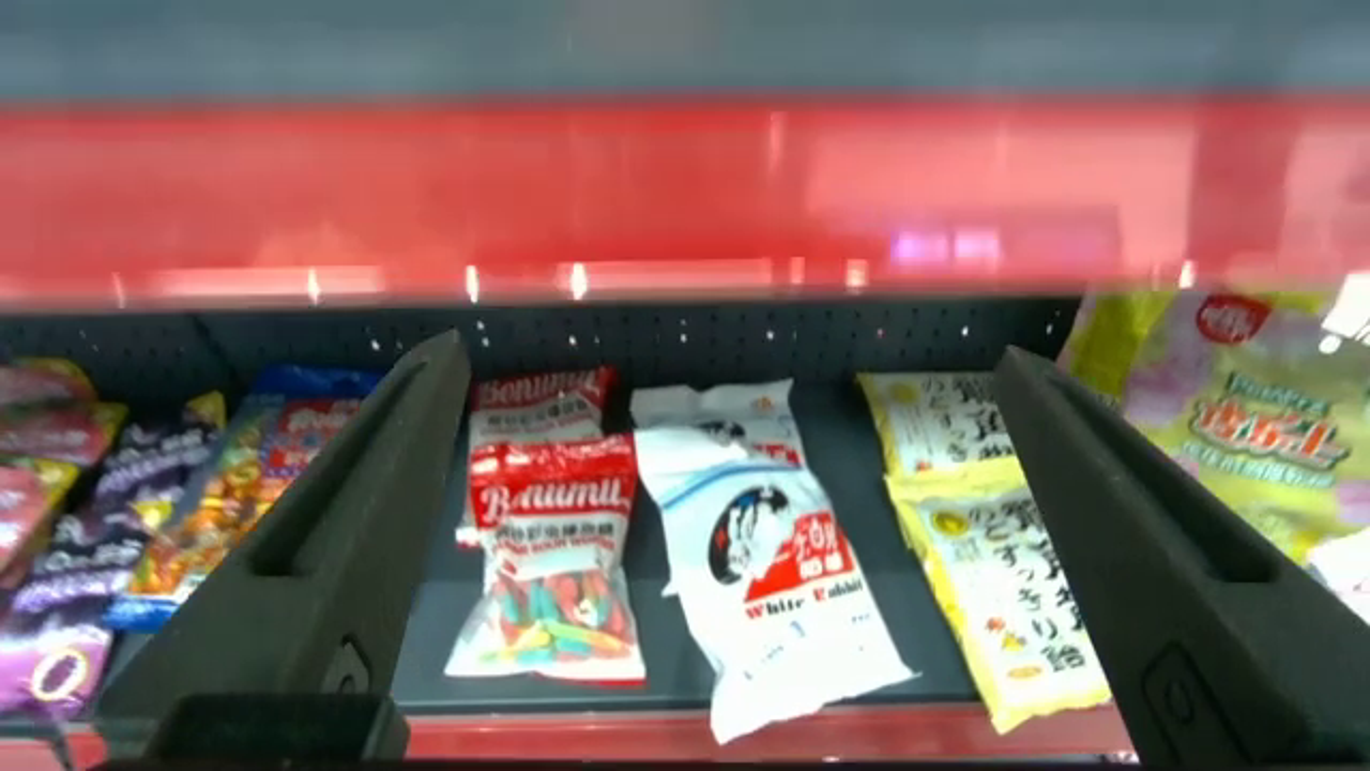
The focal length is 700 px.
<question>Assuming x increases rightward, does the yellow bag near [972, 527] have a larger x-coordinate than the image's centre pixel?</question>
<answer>yes</answer>
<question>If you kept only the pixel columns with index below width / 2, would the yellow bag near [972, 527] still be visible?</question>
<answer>no</answer>
